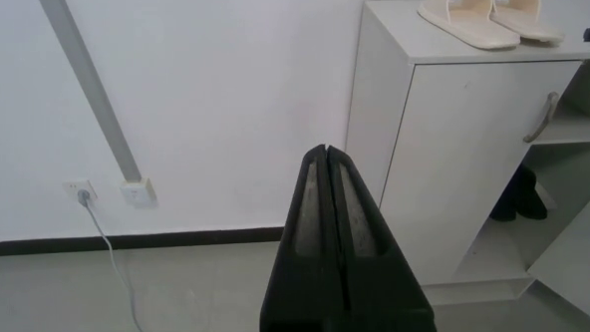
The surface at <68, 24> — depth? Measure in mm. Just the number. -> 693
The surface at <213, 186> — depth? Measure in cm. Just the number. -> 102.6
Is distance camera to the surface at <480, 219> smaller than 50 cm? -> no
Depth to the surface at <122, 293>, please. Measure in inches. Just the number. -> 41.7
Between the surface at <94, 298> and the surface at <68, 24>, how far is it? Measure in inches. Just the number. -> 33.0
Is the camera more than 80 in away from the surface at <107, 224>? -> no
